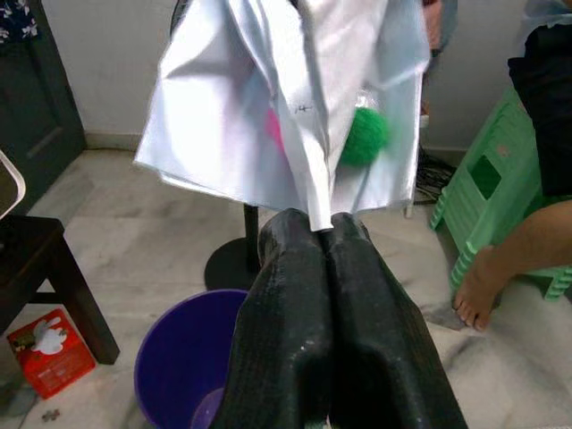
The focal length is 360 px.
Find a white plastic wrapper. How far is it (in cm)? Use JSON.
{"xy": [229, 42], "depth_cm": 11.8}
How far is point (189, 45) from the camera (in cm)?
11.6
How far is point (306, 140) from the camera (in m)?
0.10
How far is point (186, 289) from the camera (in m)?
1.03
